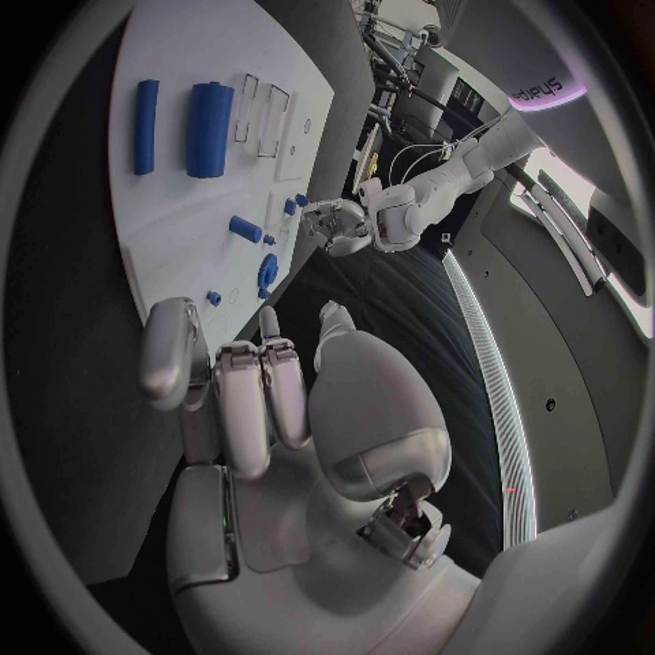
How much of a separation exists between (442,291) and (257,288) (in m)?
2.20

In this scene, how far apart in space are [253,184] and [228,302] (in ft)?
0.47

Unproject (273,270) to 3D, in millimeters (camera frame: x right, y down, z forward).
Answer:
(-97, -90, 355)

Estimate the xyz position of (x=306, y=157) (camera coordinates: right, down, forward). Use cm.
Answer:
(-3.0, -26.1, 29.7)

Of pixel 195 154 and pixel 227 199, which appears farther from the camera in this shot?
pixel 227 199

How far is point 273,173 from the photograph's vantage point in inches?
9.27

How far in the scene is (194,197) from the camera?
0.13 metres

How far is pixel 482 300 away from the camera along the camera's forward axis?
1.53 m

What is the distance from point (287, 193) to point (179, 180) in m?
0.22

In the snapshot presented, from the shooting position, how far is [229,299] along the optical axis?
10.53 inches

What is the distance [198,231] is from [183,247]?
0.02 m

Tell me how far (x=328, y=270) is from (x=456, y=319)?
144.8cm

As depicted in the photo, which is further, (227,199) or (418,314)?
(418,314)

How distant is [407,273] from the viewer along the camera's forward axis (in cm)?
169.5

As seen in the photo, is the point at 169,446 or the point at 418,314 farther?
the point at 418,314

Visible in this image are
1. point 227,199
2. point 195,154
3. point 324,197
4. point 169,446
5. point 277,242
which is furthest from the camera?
point 324,197

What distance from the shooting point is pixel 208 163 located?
103mm

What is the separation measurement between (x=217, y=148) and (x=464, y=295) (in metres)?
2.52

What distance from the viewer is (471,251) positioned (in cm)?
190.7

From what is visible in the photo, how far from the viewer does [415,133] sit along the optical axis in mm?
1564

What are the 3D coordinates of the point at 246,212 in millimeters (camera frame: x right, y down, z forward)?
(-97, -118, 208)

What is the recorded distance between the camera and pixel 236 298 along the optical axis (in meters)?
0.29

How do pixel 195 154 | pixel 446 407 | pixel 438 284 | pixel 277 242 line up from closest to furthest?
pixel 195 154 < pixel 277 242 < pixel 446 407 < pixel 438 284
